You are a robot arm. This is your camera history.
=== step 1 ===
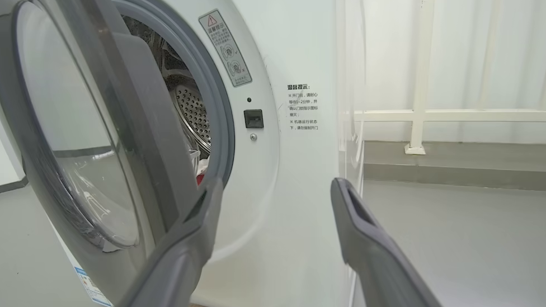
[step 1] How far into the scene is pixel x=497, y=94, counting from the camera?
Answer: 1.120 meters from the camera.
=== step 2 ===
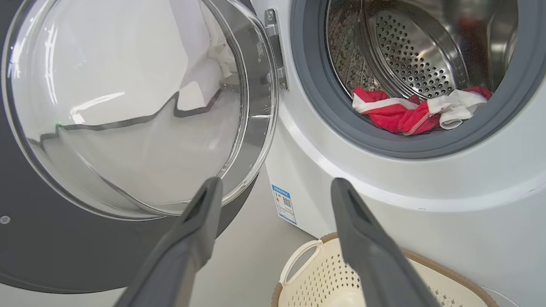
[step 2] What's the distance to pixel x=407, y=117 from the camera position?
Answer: Depth: 0.448 meters.
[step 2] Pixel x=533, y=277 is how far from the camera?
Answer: About 0.337 meters.
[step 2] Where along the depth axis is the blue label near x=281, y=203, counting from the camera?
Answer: Around 0.725 meters.
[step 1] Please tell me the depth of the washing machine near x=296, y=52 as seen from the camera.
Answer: The camera is 0.266 meters from the washing machine near x=296, y=52.
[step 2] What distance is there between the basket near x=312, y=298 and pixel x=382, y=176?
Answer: My estimate is 0.277 meters.
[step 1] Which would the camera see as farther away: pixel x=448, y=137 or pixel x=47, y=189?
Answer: Pixel x=448, y=137 is further away.
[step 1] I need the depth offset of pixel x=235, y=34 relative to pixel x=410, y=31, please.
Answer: Depth difference is -0.868 meters.
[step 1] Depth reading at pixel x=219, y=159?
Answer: Depth: 0.362 meters.
